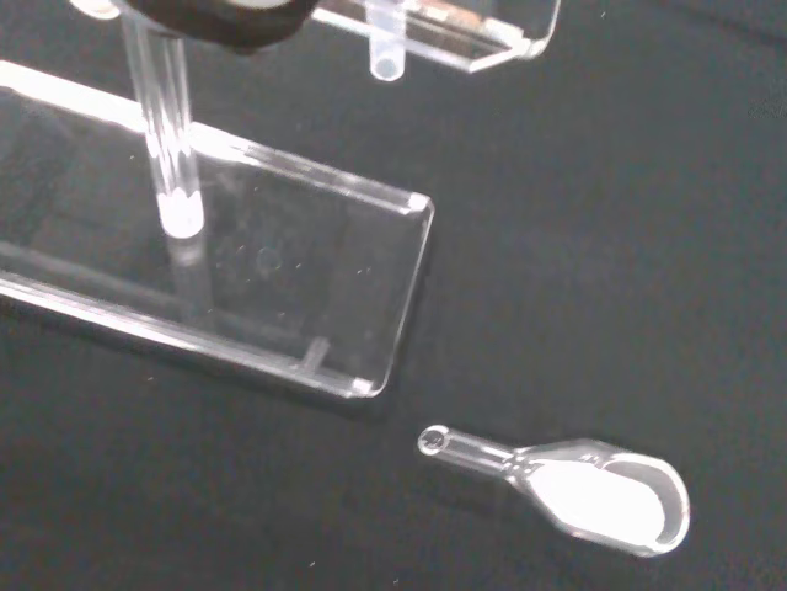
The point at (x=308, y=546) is 0.0 centimetres above the work surface.
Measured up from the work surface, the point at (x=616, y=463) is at 1.6 centimetres.
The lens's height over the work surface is 28.7 centimetres.
